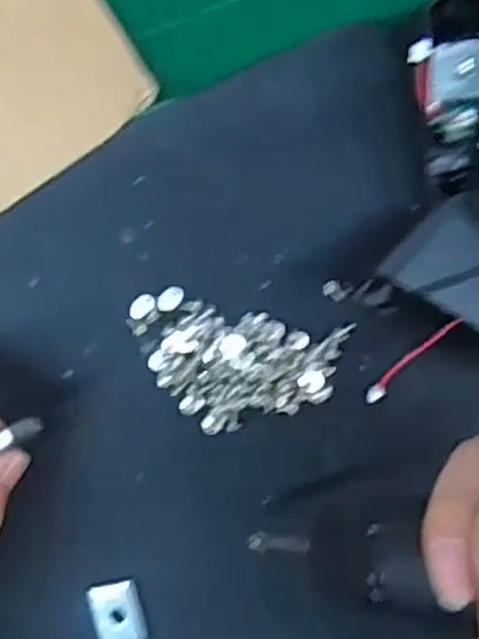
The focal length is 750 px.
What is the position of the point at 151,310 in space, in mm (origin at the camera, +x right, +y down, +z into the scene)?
(-36, -4, 296)

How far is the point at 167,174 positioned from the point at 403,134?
0.088m

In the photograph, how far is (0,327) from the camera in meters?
0.293

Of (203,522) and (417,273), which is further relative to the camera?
(203,522)

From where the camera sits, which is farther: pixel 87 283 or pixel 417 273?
pixel 87 283

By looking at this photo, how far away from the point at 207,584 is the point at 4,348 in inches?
5.02

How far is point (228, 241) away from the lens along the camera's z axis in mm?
297

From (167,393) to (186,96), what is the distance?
11.7 cm

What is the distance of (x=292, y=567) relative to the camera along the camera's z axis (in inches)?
12.02

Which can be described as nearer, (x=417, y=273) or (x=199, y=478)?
(x=417, y=273)

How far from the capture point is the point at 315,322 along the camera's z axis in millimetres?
298

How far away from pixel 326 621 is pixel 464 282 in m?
0.144

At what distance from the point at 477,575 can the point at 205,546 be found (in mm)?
150

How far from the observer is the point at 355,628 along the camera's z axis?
30.7 cm

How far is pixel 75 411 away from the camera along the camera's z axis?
0.303m

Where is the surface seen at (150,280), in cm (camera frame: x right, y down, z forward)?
(-3.6, -1.5, 29.7)

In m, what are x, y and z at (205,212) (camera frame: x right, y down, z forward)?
(-0.015, -0.042, 0.297)

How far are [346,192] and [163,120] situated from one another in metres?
0.075

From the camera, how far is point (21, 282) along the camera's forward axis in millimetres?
293

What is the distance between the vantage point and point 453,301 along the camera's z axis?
0.865ft

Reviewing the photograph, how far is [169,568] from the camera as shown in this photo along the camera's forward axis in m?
0.306
